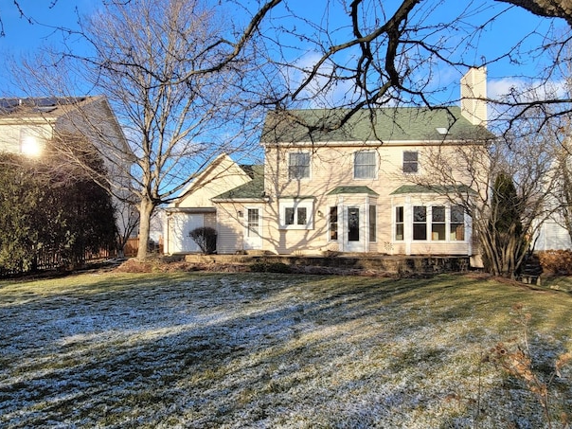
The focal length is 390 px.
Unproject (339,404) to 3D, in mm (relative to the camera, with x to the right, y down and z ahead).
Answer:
(454, 1612, 3263)

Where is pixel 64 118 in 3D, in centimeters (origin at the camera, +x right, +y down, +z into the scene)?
(-719, -311, 1263)

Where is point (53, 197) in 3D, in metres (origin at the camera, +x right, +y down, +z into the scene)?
(-7.11, -0.52, 11.89)

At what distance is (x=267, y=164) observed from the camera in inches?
608

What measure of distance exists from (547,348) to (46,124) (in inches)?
583

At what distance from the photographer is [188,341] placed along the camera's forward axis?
503 centimetres

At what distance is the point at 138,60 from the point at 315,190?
31.2ft

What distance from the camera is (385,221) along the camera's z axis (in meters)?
17.4

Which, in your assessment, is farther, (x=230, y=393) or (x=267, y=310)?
(x=267, y=310)

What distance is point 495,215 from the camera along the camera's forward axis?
10987mm

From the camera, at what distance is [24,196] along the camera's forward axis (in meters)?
10.9

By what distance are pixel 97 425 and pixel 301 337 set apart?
2794 millimetres

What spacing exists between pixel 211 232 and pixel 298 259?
6.79m

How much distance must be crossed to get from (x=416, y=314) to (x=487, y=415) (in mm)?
3368

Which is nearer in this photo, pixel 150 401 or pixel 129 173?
pixel 150 401

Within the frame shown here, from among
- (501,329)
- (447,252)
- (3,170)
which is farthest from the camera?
(447,252)

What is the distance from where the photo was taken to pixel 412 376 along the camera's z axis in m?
3.81

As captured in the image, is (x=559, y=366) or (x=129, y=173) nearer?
(x=559, y=366)

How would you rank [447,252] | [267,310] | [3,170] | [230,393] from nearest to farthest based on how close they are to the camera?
[230,393], [267,310], [3,170], [447,252]

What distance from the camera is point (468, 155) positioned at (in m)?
12.2

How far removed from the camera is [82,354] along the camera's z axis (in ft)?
14.8

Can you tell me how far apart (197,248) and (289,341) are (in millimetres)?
15650

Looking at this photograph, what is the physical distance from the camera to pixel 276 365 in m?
4.17
